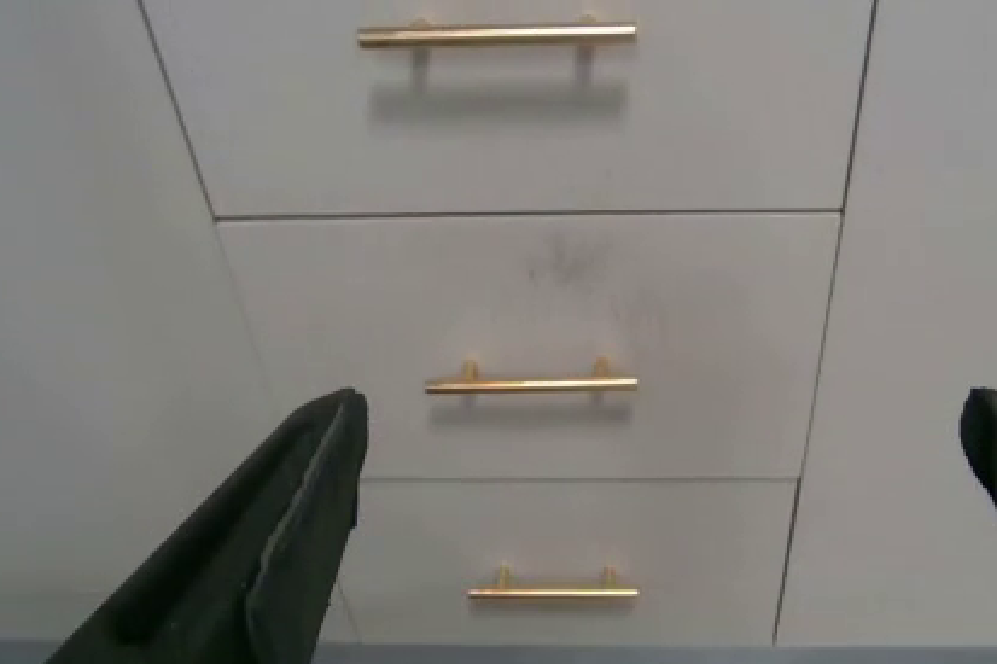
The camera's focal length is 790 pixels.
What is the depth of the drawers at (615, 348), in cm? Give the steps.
Real span ≈ 40.6 cm
Opposite edges: (264, 348), (814, 348)
Span in pixels = 814 − 264 = 550 px
Distance = focal length × real span / span in pixels = 790 × 40.6 / 550 = 58.3 cm
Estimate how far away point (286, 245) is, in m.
0.527
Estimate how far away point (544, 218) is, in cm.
51.3
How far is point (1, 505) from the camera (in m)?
0.715
